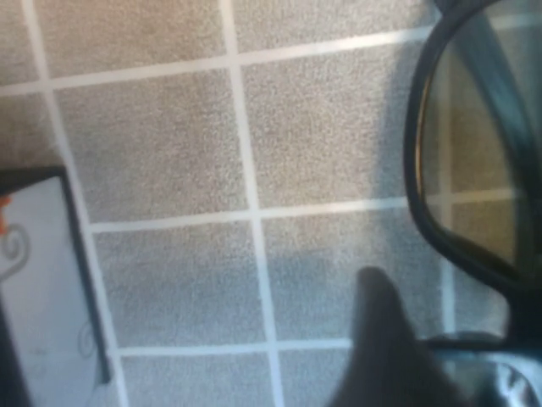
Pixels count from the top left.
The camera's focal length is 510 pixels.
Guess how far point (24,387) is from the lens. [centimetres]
It's about 12.3 centimetres away.
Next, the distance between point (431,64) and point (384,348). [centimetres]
That's roughly 7.3 centimetres.
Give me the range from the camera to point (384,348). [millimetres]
Depth: 80 millimetres.
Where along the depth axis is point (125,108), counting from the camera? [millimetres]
The camera is 139 millimetres from point (125,108).
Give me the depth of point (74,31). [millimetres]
135 millimetres.
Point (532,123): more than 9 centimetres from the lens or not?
Yes.
